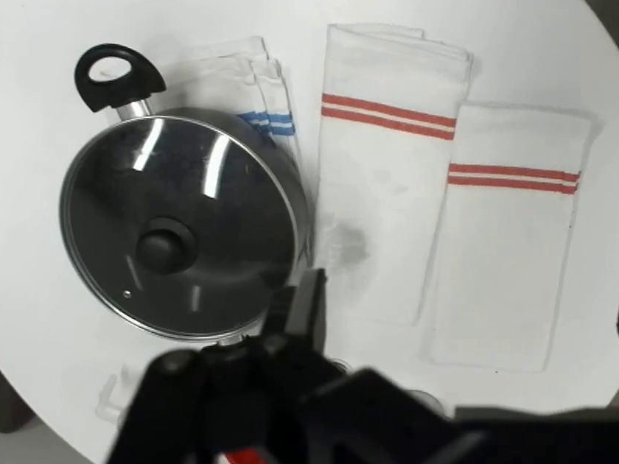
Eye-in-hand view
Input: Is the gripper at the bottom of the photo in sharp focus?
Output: No, it's blurry.
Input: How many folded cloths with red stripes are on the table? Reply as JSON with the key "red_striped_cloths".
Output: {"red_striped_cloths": 2}
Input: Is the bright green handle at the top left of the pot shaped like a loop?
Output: It's a loop, but black, not green.
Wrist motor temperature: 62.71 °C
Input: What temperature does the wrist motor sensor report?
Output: The wrist motor sensor reports 62.71 °C.
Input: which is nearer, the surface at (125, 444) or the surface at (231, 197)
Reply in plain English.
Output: Of the surface at (125, 444) and the surface at (231, 197), nearest the camera position is the surface at (125, 444).
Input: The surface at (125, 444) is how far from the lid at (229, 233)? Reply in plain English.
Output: The lid at (229, 233) and the surface at (125, 444) are 0.468 m apart.
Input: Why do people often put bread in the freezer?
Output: Freezing bread slows mould and staling, so it keeps for longer.
